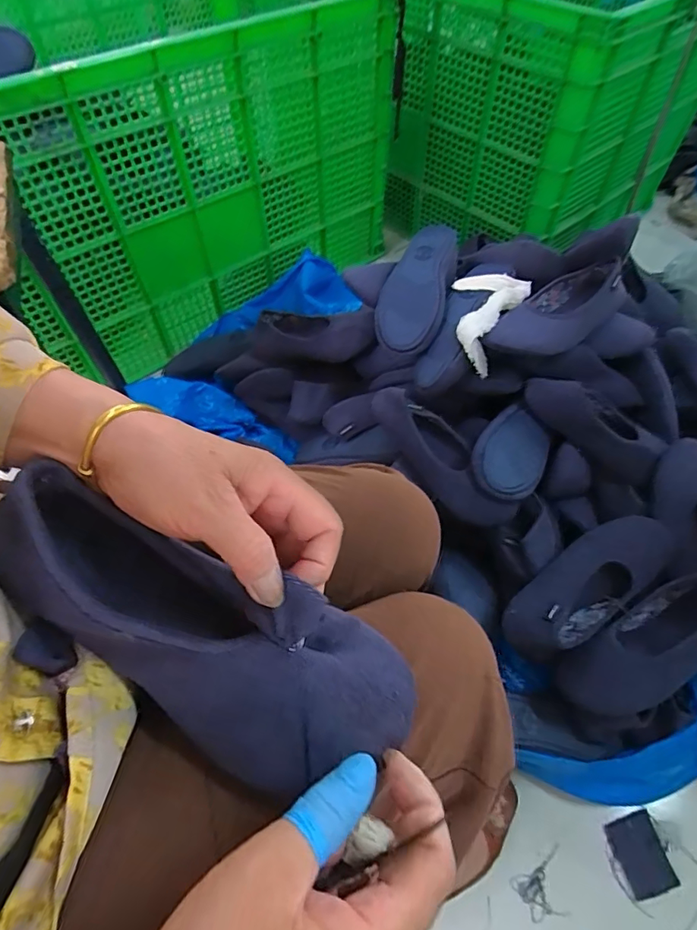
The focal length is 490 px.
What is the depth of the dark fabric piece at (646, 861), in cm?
60.7
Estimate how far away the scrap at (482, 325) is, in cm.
72.0
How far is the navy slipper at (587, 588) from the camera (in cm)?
64.8
